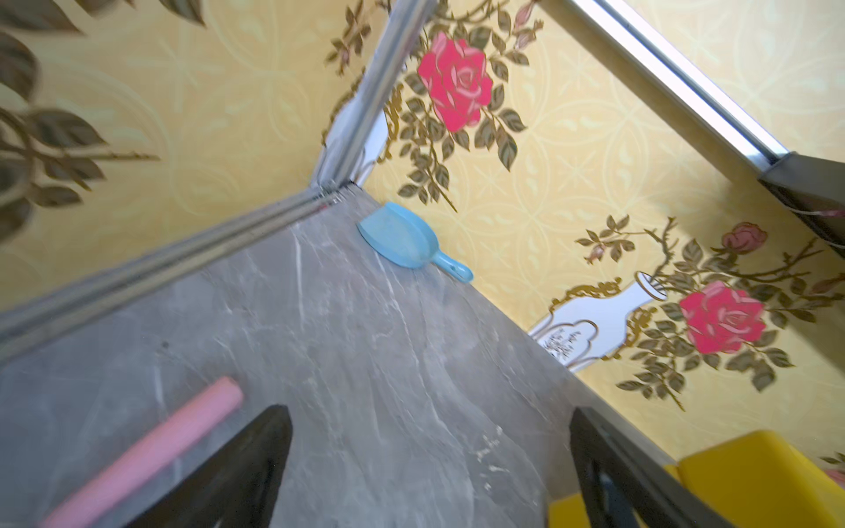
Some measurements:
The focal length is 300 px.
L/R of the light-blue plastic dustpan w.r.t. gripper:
left
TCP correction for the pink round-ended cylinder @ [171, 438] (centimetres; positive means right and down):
[-16.6, 10.0]
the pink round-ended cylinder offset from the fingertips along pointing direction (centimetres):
6.0
